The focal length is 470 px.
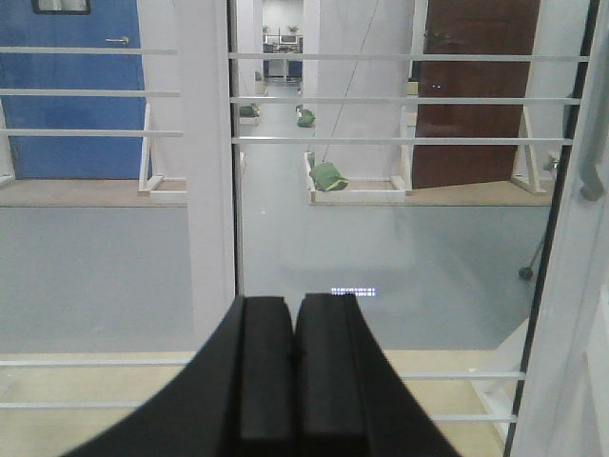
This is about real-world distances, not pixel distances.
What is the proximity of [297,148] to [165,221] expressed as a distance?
0.270 metres

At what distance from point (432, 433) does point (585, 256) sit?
0.918m

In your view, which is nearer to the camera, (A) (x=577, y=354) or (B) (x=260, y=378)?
(B) (x=260, y=378)

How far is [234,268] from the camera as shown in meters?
0.846

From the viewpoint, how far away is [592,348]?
35.44 inches

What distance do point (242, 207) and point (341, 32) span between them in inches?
12.92

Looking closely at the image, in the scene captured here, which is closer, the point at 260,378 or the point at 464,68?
the point at 260,378

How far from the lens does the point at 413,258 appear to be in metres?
0.858

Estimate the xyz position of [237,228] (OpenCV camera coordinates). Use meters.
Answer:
(-0.105, 0.035, 0.831)

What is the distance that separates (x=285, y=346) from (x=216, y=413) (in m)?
0.025

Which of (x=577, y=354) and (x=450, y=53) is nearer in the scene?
(x=450, y=53)

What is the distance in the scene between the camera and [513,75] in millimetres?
756

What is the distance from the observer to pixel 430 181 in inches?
31.97

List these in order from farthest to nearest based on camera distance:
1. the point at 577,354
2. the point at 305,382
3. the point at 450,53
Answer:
the point at 577,354 > the point at 450,53 > the point at 305,382

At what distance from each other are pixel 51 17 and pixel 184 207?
35.8cm

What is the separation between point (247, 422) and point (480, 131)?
2.601ft

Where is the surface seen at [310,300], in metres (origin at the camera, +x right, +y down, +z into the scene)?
(0.003, 0.020, 0.105)

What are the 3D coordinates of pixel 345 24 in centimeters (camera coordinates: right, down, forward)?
(7.6, -28.4, 72.2)

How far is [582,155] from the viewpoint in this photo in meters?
0.778

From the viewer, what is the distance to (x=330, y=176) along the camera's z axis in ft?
2.636

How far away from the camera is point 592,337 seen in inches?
35.18

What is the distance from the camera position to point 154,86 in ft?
2.565

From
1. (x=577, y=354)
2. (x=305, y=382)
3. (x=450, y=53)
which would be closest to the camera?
(x=305, y=382)
